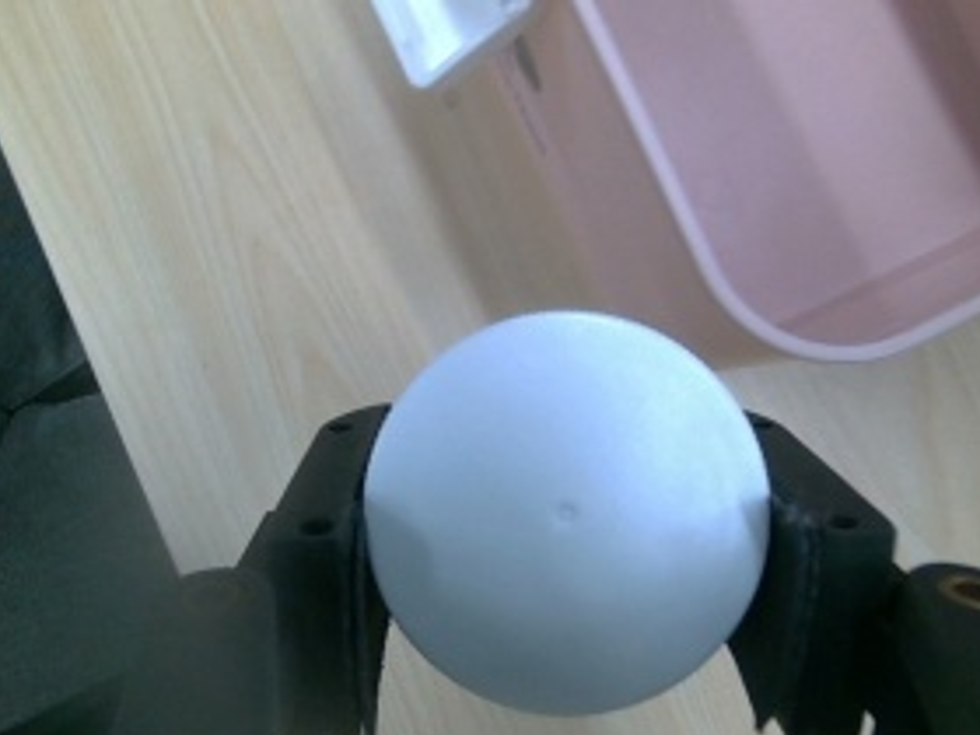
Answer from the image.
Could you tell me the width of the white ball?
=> 1.7 inches
